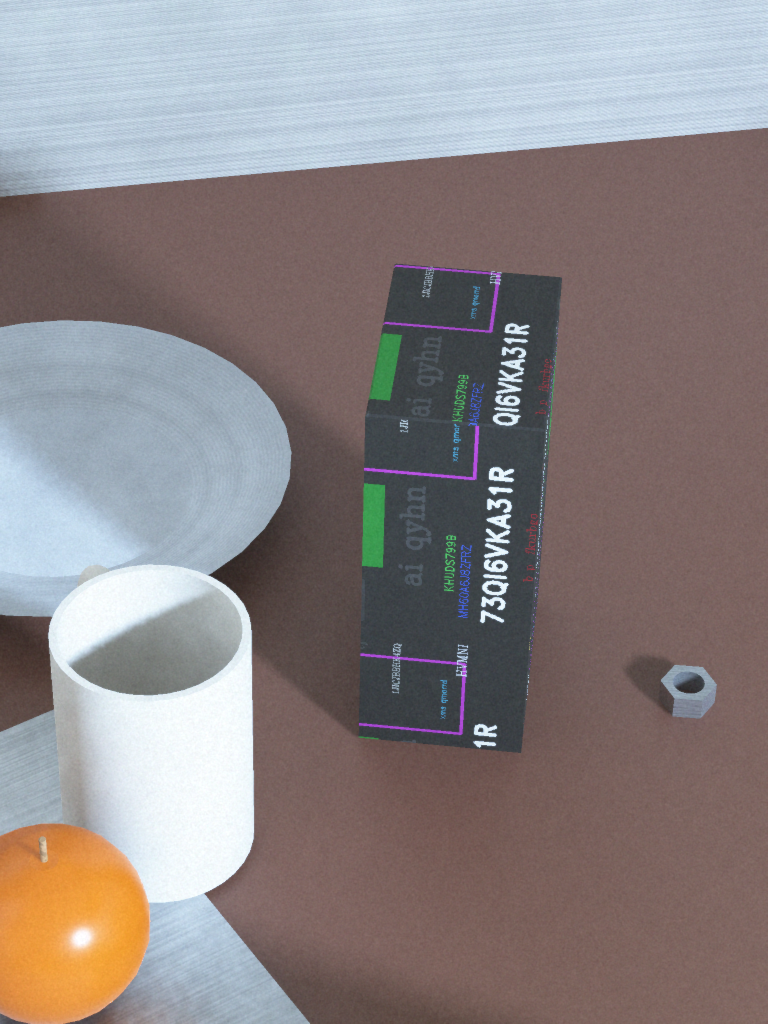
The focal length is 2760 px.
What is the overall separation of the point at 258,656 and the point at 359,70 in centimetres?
36.9

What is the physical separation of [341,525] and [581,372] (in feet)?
0.508

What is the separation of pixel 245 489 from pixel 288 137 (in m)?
0.268

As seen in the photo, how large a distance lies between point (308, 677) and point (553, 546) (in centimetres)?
13.1

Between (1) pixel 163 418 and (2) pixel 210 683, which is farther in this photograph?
(1) pixel 163 418

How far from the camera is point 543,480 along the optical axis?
1026 millimetres

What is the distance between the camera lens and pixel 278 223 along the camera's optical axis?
4.421ft

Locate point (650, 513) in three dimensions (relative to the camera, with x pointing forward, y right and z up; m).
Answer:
(1.184, 0.114, -0.001)

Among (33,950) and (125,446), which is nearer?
(33,950)

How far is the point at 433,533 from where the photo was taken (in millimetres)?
1004

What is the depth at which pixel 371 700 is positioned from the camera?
1.062 metres

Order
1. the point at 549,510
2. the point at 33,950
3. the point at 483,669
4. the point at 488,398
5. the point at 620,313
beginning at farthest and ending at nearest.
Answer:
the point at 620,313, the point at 549,510, the point at 483,669, the point at 488,398, the point at 33,950

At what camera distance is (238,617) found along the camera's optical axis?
38.47 inches

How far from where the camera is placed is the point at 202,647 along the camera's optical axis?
101.0cm

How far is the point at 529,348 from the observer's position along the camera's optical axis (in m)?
1.004

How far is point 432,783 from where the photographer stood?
41.67 inches

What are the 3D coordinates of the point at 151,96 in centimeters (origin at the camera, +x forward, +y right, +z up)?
(134.1, -11.3, 20.2)
